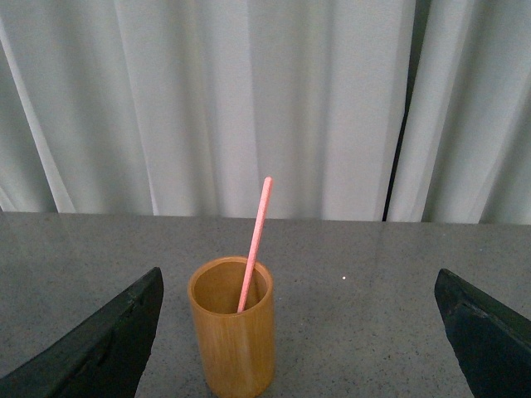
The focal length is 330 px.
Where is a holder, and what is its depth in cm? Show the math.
Location: (233, 331)
Endpoints: (196, 328), (273, 326)
Size in the image = √((273 − 196)² + (328 − 326)²) = 77 px
Actual size ≈ 7.3 cm
Distance from the camera = focal length × actual size / size in the image = 330 × 7.3 / 77 = 31.3 cm
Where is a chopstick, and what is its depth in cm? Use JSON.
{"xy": [253, 245], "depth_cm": 33.0}
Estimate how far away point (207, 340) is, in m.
0.30
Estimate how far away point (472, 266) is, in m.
0.52
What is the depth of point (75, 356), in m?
0.07
